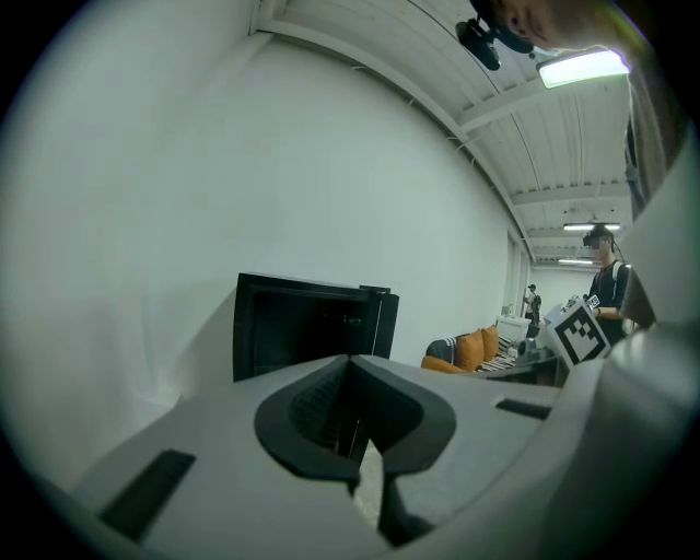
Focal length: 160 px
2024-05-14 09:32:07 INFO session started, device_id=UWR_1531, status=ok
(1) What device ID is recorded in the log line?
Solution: The device ID is UWR_1531.
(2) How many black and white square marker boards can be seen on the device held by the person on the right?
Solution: There is one large black and white marker board.
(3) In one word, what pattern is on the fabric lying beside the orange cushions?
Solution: Striped
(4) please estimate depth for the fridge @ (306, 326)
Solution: Approx. 68 centimeters
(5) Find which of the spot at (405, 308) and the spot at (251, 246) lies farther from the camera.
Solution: The spot at (405, 308)
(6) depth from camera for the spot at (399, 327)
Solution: Approx. 107 centimeters
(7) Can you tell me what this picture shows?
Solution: A fisheye view past a gripper's jaws shows a white-walled room with a dark open box-like appliance, a sofa with cushions, and people wearing headsets.
